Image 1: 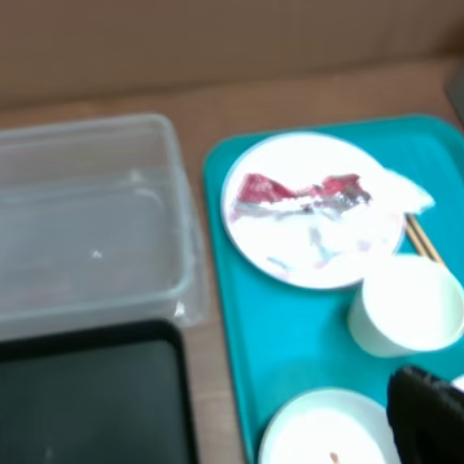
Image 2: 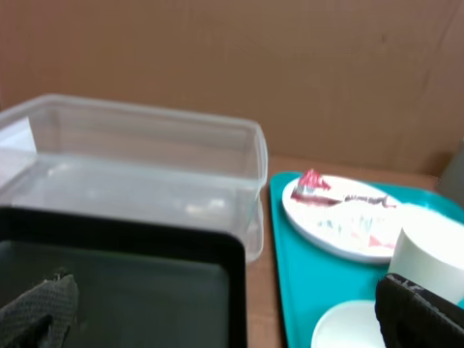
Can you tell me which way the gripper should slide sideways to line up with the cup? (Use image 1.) Right.
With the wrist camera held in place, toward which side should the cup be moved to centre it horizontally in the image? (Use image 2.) Left.
